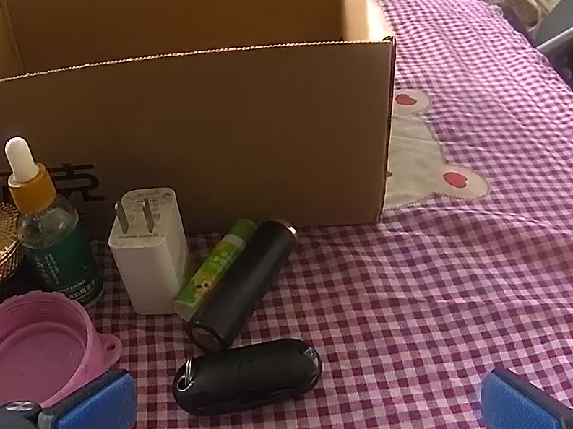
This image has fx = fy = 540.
1. If the pink lid were knocked directly away from the white charger plug, would it slide toward the left or right edge of the picture?
left
2. Moving sideways at a steady speed, the white charger plug would exit the picture quickest by heading which way, right or left?
left
3. Suppose the image is a map with north at the top. Is the green dropper bottle seen at <51, 229> north of the pink lid?
yes
4. Would a gripper moving from the black key fob to the green dropper bottle seen at <51, 229> need to go leftward in the frame?
yes
5. The pink lid would fall on which page of a book spread, left or right, if the image is printed mirrored?
right
